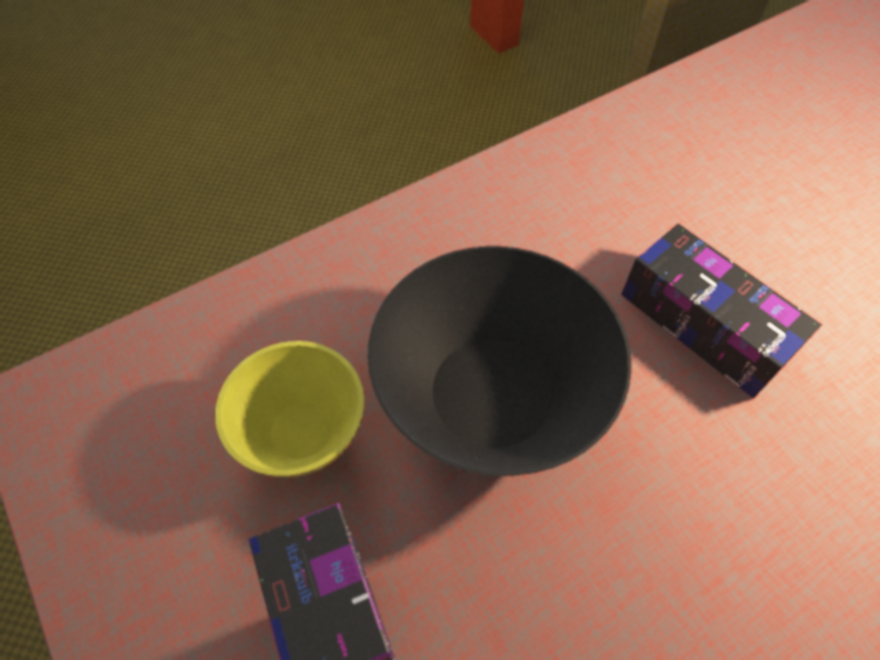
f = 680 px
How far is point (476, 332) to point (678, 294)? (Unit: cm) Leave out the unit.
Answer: 18.8
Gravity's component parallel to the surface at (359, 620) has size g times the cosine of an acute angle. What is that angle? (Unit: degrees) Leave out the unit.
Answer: 90
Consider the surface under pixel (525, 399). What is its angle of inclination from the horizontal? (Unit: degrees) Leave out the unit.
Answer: 0
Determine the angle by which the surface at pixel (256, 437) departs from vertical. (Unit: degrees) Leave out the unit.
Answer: 38
